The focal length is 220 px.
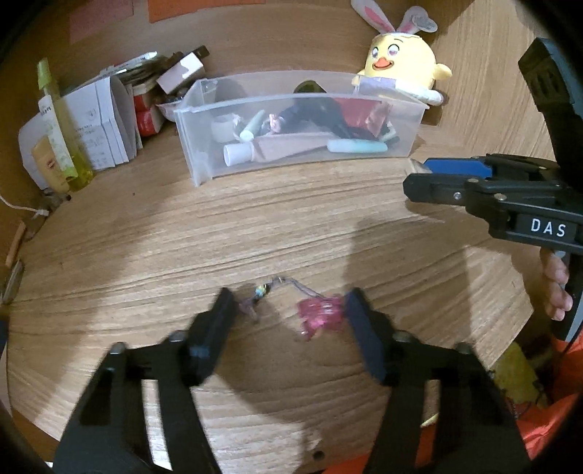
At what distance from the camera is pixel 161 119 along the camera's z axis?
11.67 inches

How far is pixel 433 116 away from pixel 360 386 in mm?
487

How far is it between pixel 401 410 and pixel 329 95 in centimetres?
20.9

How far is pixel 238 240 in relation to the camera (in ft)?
0.514

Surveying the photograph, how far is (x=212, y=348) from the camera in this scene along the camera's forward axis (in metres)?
0.076

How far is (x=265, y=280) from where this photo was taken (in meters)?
0.136

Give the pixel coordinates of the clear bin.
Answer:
[292,97]

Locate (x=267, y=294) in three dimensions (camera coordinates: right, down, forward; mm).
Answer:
(-14, 35, 130)

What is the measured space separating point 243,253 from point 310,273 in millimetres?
47

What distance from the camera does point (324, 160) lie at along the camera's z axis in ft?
0.736

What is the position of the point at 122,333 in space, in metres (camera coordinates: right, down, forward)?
(-0.110, 0.064, 0.105)

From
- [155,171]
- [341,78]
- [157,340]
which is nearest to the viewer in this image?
[157,340]

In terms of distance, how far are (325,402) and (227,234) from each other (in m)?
0.129

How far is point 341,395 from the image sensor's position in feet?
0.298

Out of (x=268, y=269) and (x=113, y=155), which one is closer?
(x=268, y=269)

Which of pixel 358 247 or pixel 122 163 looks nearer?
pixel 358 247

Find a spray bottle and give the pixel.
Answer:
[58,124]

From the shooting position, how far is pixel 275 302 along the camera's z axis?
0.126 metres

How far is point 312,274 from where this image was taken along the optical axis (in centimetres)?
13.9

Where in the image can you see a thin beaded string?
[261, 292]

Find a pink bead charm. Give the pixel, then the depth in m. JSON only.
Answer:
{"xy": [321, 315], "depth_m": 0.120}
